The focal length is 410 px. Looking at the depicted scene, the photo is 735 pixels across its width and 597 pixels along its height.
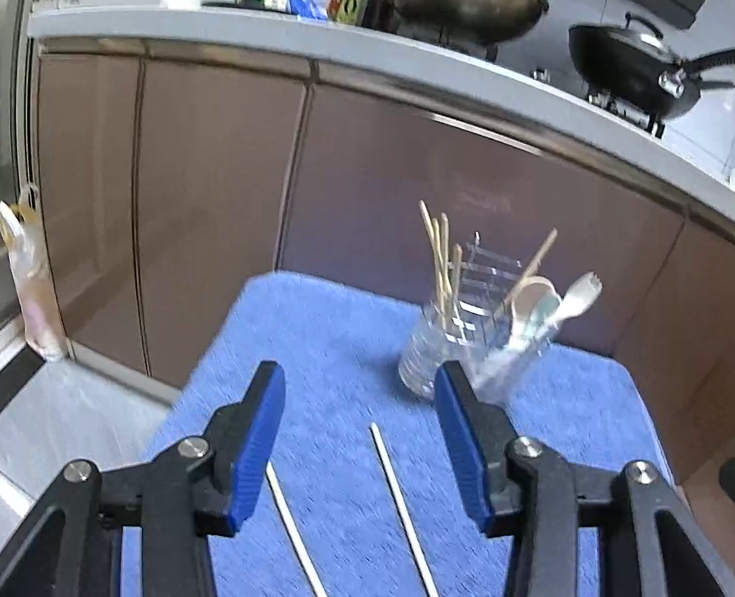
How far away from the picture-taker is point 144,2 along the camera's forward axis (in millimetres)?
383

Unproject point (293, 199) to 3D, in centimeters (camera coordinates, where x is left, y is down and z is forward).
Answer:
(9.9, -13.0, 52.0)

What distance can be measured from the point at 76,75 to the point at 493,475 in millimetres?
721

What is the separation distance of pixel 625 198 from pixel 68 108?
0.860m

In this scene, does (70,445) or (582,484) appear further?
(70,445)

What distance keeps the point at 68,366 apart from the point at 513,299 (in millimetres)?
1004

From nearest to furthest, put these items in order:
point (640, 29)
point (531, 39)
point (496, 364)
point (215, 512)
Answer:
point (215, 512)
point (496, 364)
point (640, 29)
point (531, 39)

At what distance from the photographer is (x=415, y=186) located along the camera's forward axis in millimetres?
489

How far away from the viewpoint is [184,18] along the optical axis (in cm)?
38.9

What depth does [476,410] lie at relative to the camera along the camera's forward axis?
0.312 feet

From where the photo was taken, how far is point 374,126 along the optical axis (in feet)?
1.491

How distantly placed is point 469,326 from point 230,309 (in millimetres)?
406

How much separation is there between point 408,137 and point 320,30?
16.8 centimetres

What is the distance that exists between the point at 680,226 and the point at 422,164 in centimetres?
40.0

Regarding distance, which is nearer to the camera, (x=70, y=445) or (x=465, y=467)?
(x=465, y=467)

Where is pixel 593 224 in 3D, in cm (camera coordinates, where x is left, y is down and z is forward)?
(-30.7, -9.4, 48.0)

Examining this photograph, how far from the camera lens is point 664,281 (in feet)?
1.668

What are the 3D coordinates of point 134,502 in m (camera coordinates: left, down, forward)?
(0.048, 0.044, 0.066)

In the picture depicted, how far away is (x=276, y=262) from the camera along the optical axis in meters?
0.576

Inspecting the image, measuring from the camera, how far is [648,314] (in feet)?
1.785

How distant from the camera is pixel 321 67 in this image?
42.2cm

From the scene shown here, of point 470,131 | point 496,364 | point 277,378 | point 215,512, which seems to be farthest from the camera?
point 470,131

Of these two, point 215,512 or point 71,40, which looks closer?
point 215,512
